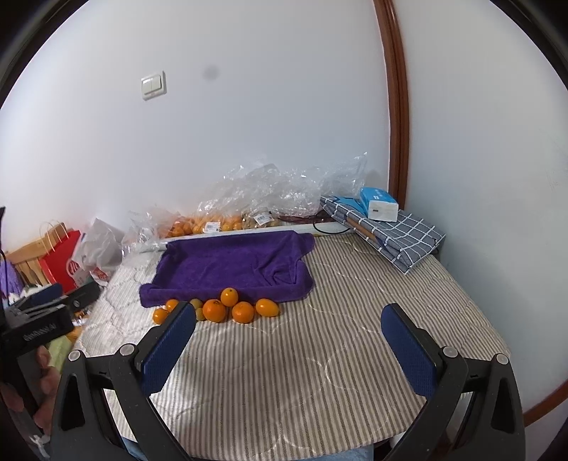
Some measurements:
> In this picture, how far from the camera is pixel <354, 92>, in cm?
Approx. 57.3 cm.
> What is the depth value of pixel <158, 401>, in cm?
Approx. 22.3 cm.
> What distance separates pixel <467, 254> from pixel <362, 168>, in cm?
Approx. 42.9 cm.
> From the camera, how far is pixel <362, 168>, in cm?
Approx. 67.6 cm.
